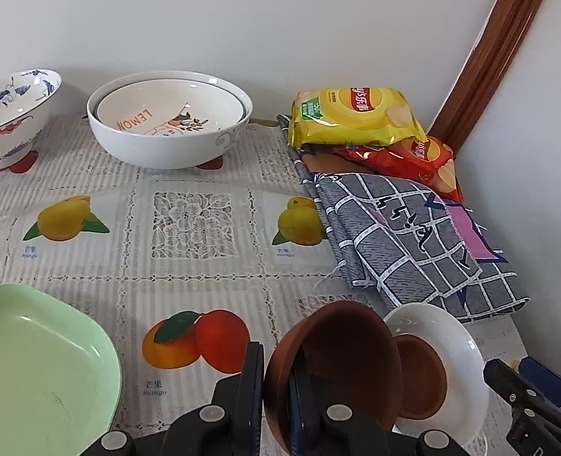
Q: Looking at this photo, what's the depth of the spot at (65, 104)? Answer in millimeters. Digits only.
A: 376
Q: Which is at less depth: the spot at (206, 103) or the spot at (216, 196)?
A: spot at (216, 196)
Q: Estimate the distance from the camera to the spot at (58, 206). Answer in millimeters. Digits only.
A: 255
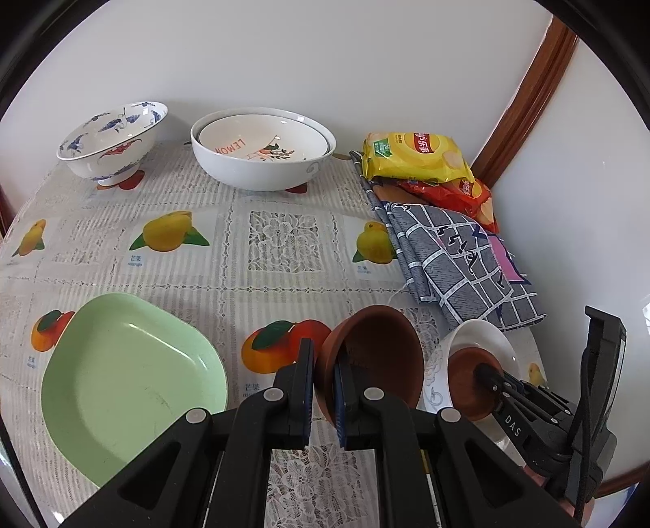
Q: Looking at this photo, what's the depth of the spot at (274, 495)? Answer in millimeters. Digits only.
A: 134
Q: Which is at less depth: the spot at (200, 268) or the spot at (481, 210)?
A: spot at (200, 268)
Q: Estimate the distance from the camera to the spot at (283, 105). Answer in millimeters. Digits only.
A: 345
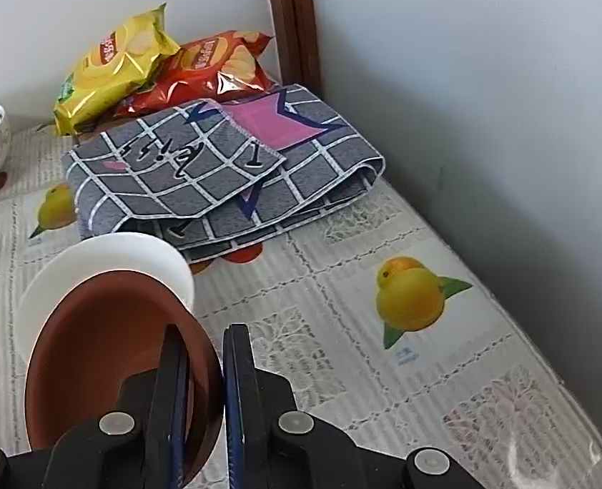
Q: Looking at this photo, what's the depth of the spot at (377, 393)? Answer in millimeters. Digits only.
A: 267
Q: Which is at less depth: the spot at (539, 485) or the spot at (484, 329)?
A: spot at (539, 485)
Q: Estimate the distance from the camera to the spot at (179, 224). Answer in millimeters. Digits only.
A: 347
